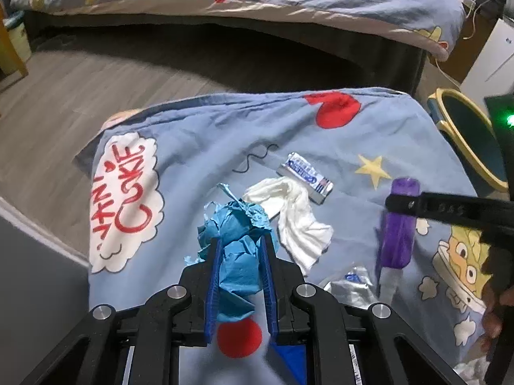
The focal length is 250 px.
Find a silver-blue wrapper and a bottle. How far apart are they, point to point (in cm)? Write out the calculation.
Silver-blue wrapper: at (307, 176), depth ≈ 25.1 cm
Bottle: at (397, 240), depth ≈ 19.3 cm
Offset in the image plane ≈ 9.8 cm
Depth offset = 25.1 - 19.3 = 5.8 cm
Distance = √(offset in the image plane² + depth offset²) = √(9.8² + 5.8²) = 11.4 cm
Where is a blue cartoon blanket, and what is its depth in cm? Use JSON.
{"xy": [202, 159], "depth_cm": 24.5}
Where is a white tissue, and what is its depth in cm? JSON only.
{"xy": [295, 224], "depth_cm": 22.0}
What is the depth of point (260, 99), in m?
0.30
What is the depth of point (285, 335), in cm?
6.1
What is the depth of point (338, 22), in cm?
43.3
